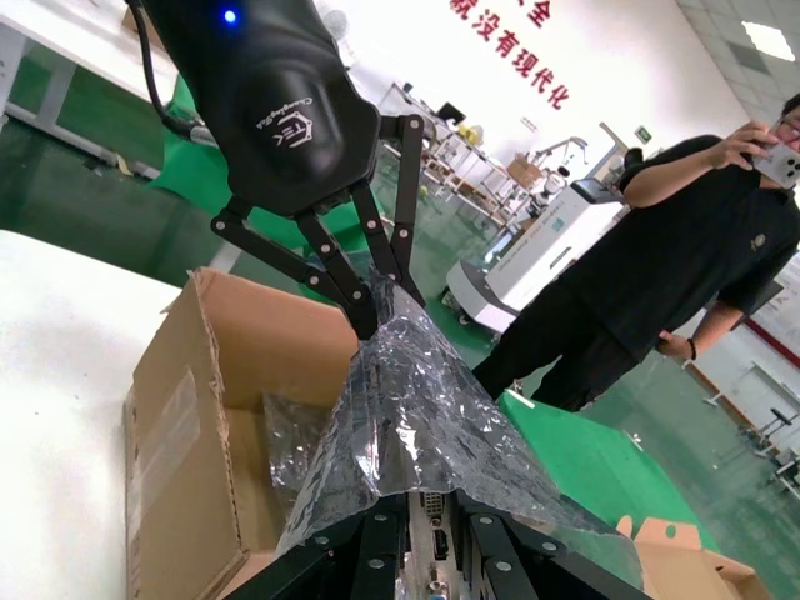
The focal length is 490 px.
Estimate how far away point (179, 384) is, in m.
0.358
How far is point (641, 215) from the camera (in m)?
1.525
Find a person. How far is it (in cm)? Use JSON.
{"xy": [649, 249], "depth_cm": 149.3}
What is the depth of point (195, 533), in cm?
28.4
